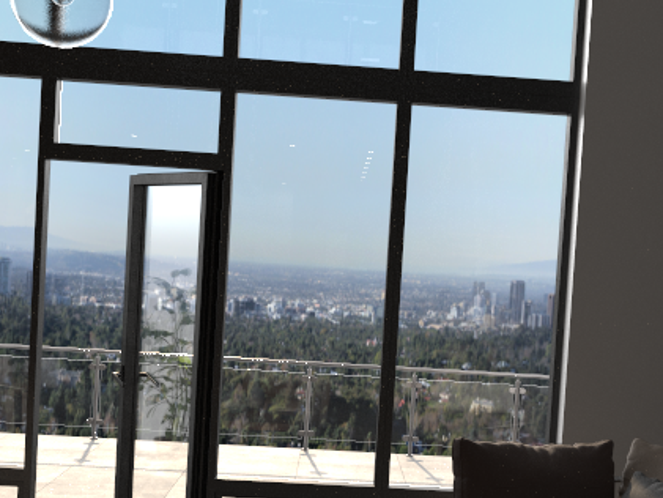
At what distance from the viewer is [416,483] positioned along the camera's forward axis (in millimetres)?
6863

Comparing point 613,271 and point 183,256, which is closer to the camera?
point 613,271

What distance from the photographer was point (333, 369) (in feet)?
22.6

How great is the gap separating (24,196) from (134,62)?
33.6 inches

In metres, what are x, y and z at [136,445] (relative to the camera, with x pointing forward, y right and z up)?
(7.43, -1.05, -1.06)

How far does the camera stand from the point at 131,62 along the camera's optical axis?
6.79 metres

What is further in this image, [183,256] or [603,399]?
[183,256]

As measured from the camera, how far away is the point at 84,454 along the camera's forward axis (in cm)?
1055

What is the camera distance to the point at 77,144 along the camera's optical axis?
267 inches

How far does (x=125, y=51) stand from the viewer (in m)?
6.79

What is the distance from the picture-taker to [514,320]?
687 cm

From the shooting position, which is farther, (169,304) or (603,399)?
(169,304)

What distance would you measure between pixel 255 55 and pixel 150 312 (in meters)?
1.49

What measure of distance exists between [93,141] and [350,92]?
128 centimetres

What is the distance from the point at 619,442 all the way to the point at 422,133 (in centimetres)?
180

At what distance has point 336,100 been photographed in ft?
22.6

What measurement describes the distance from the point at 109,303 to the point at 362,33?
18.1 meters

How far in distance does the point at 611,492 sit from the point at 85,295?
19.6 m

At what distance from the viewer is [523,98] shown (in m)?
6.78

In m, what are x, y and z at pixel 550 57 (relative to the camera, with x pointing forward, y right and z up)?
(6.89, 1.09, 0.95)

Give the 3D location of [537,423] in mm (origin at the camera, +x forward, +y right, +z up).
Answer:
(6866, 1041, -879)
